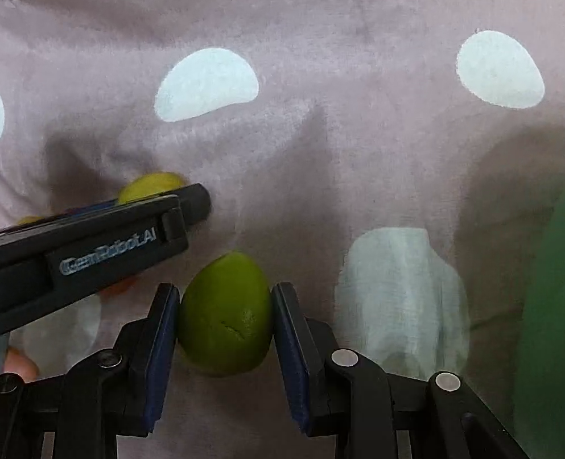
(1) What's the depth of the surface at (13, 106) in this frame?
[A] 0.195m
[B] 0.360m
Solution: A
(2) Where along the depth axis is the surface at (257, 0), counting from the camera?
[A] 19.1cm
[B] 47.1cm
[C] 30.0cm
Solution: A
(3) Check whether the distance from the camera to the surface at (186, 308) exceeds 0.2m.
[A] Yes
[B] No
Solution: B
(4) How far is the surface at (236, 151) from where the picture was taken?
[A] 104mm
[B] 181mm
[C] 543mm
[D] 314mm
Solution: B
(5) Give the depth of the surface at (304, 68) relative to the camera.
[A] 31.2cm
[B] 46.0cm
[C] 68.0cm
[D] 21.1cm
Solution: D
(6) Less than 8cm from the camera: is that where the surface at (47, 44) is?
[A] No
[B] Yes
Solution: A
